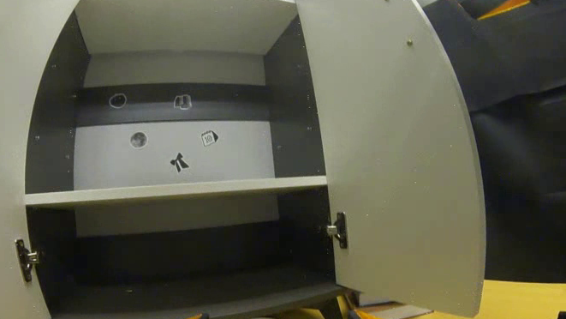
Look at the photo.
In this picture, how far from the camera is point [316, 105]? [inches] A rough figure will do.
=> Approximately 18 in
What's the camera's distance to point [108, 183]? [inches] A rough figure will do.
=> Approximately 20 in
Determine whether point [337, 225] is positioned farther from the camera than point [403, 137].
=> Yes
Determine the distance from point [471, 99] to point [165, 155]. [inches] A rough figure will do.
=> Approximately 49 in
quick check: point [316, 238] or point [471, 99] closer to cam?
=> Point [316, 238]
